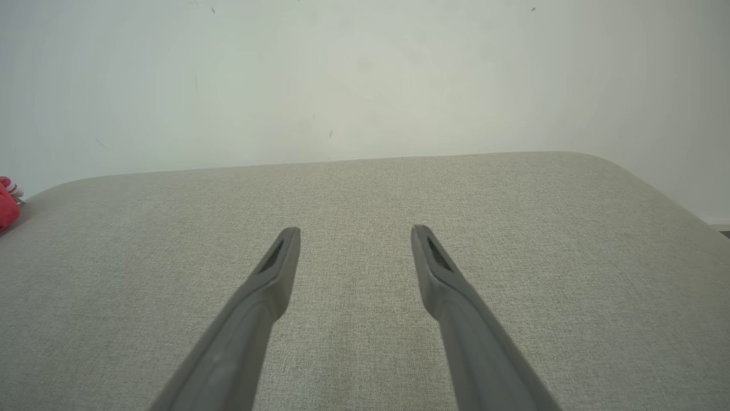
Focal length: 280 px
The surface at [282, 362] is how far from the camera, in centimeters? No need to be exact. 19 centimeters
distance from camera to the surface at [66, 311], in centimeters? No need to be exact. 24 centimeters
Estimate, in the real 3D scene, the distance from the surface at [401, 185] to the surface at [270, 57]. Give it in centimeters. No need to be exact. 39 centimeters
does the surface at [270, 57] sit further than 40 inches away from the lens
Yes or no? no
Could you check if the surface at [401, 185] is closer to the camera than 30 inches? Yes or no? yes
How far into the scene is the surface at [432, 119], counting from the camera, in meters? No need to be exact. 0.57 meters
